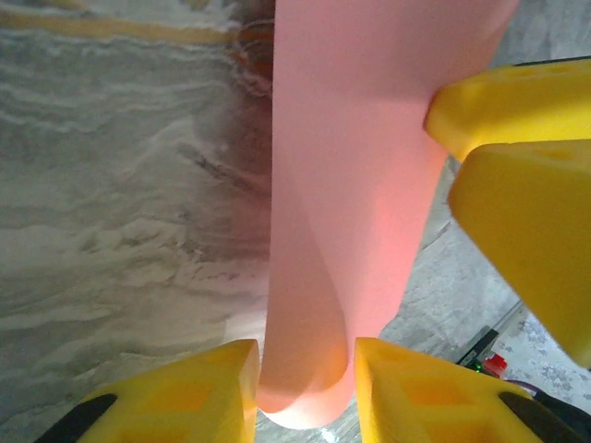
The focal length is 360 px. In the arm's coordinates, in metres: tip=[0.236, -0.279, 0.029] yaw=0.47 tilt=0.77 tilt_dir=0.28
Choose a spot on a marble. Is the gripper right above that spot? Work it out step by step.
Marble: at (136, 140)
Going straight down, the gripper lands at: (267, 324)
Error right in the image ~ -0.022 m
Error up in the image ~ 0.060 m
Image right, in the arm's axes = (cos(yaw), sin(yaw)) = (cos(0.47), sin(0.47)) = (0.892, 0.453)
Image up, in the arm's axes = (-sin(yaw), cos(yaw)) = (-0.453, 0.892)
Move = error right * image right + error up * image up = -0.022 * (0.892, 0.453) + 0.060 * (-0.453, 0.892) = (-0.047, 0.044) m
New position = tip + move = (0.236, -0.279) + (-0.047, 0.044) = (0.189, -0.235) m
Distance to move = sqrt((-0.047)**2 + 0.044**2) = 0.064 m
Lined up (within 0.02 m)? 0.064 >= 0.02, so no
